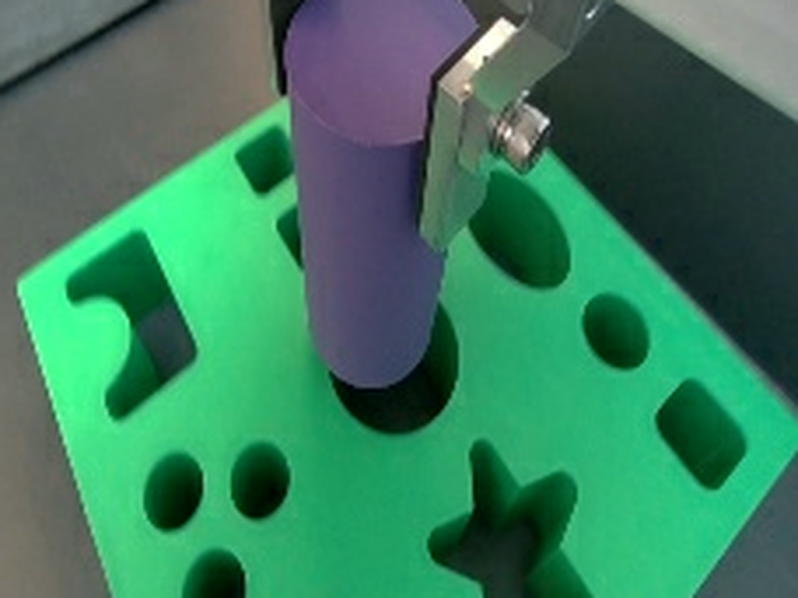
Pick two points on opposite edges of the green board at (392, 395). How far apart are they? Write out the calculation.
True size ≈ 28.2 cm
Edges: (50, 395), (771, 395)
Apparent size = 771 - 50 = 721 px
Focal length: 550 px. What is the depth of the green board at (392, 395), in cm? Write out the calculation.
Depth = focal length × true size / apparent size = 550 × 28.2 / 721 = 21.5 cm
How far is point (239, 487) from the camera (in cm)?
21.0
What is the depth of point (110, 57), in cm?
37.7
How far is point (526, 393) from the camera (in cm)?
21.2
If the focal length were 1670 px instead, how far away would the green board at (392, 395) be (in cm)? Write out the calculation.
Depth = focal length × true size / apparent size = 1670 × 28.2 / 721 = 65.3 cm
